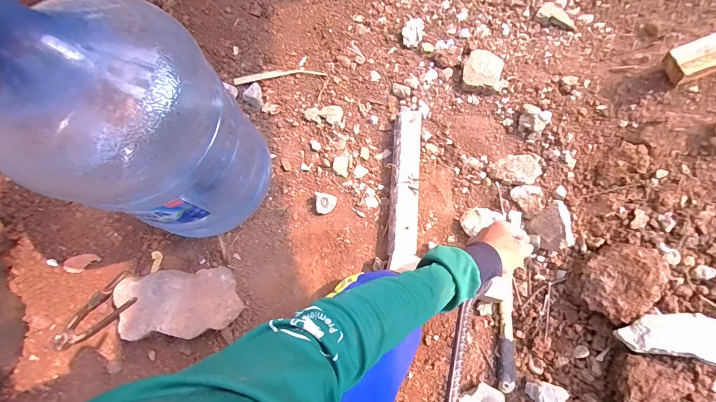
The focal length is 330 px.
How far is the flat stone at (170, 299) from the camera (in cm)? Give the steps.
Edges: (113, 304), (240, 297)
Real size: about 23.5 cm
Size in the image = sqrt((240 - 113)^2 + (304 - 297)^2) = 127 px
Depth = focal length * real size / size in the image = 330 * 23.5 / 127 = 61.1 cm
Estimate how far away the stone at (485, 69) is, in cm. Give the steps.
Edges: (482, 49), (482, 93)
Real size: about 9.7 cm
Size in the image = 93 - 49 = 44 px
Depth = focal length * real size / size in the image = 330 * 9.7 / 44 = 72.7 cm
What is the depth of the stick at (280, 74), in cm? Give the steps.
Edges: (232, 82), (326, 73)
Real size: about 21.8 cm
Size in the image = sqrt((326 - 232)^2 + (82 - 73)^2) = 94 px
Depth = focal length * real size / size in the image = 330 * 21.8 / 94 = 76.5 cm
